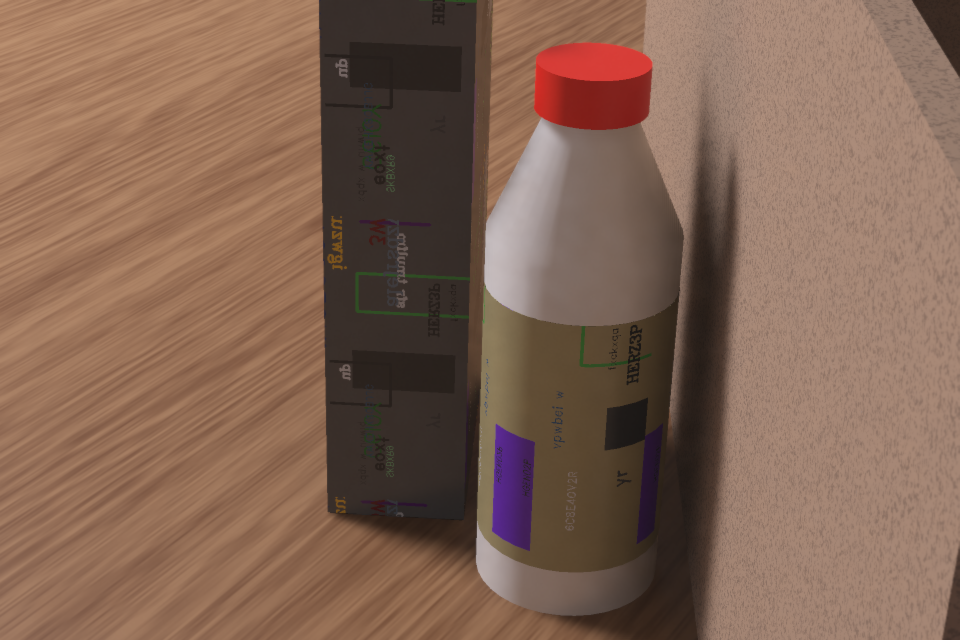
Prompt: Any idea how far the surface at 383,496 is from the bottle at 578,344?
Response: 107 millimetres

Prompt: Looking at this photo, is the surface at 613,353 farther from the camera than the surface at 933,25?
Response: no

Prompt: Check: the bottle at 578,344 nearer than 220 millimetres to camera?
Response: no

Prompt: What's the distance to the surface at 598,214 from the camera position?
Response: 452 millimetres

Prompt: Does the surface at 383,496 lie farther from the camera than the surface at 726,406?
Response: yes

